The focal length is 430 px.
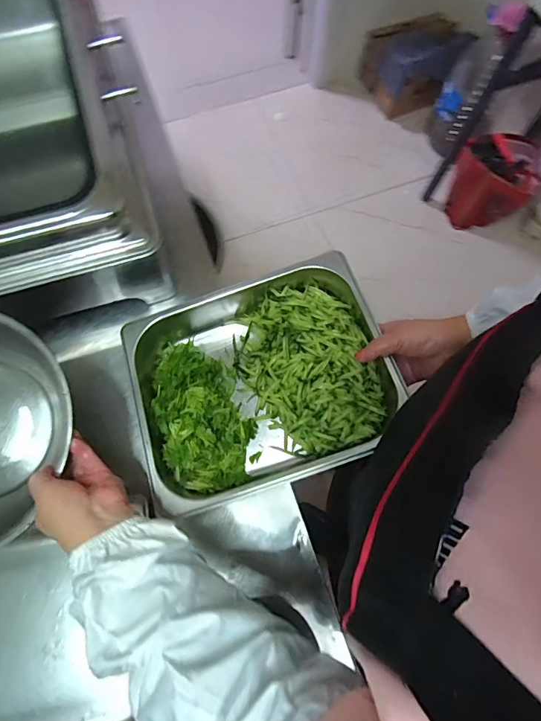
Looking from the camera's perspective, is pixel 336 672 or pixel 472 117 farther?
pixel 472 117

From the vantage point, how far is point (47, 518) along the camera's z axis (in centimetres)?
39.1

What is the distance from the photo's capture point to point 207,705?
0.291 meters

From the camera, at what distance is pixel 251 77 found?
1782mm

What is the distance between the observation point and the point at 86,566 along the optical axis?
1.171 ft

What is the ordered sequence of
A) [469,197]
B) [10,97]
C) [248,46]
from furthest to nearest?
1. [248,46]
2. [469,197]
3. [10,97]

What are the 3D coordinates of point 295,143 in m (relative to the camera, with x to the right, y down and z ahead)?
(0.096, -0.849, 1.640)

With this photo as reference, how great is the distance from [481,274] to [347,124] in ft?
2.667

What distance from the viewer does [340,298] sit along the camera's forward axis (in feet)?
1.993

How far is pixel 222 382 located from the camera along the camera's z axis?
60.5 cm

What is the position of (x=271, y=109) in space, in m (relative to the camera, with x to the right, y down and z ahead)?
(0.003, -0.992, 1.644)

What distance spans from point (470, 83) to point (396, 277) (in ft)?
2.433

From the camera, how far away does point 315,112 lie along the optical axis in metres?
1.695

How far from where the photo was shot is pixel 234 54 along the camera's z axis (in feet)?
5.620

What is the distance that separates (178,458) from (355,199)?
138.3 cm

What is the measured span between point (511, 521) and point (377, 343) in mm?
326

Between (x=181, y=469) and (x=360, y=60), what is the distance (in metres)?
1.806

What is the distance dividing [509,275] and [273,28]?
1.308 m

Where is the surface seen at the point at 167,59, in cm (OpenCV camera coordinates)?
(-44.0, -128.3, 174.7)

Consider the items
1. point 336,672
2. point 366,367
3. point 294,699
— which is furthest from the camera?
point 366,367

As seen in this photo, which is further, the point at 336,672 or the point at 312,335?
the point at 312,335

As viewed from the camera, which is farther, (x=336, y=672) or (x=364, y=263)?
(x=364, y=263)

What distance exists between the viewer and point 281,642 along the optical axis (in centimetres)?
32.1
